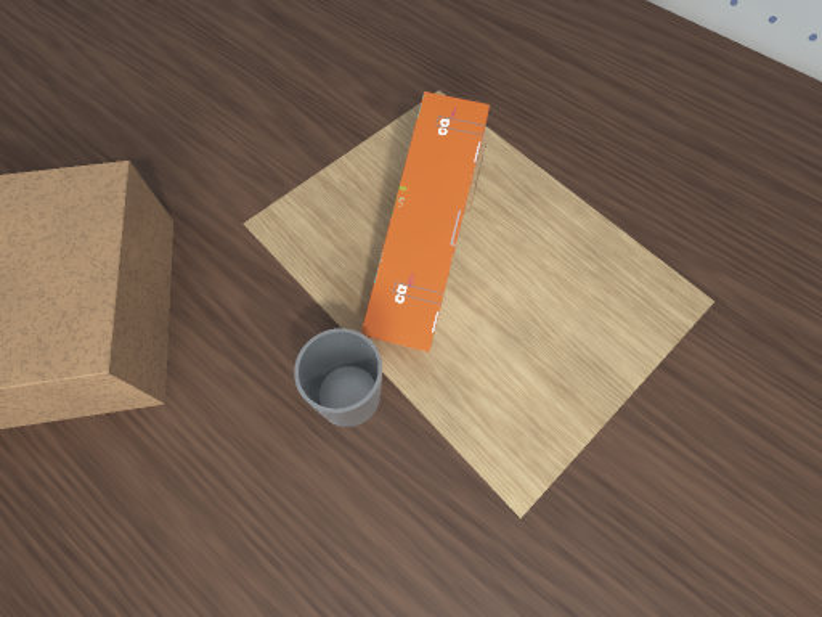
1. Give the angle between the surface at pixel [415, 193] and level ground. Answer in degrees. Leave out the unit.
19
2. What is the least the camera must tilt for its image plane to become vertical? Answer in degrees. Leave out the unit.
65
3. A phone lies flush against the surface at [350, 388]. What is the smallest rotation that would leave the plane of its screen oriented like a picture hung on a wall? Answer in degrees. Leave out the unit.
90
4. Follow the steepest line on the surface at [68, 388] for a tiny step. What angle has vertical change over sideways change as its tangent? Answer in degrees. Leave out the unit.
90
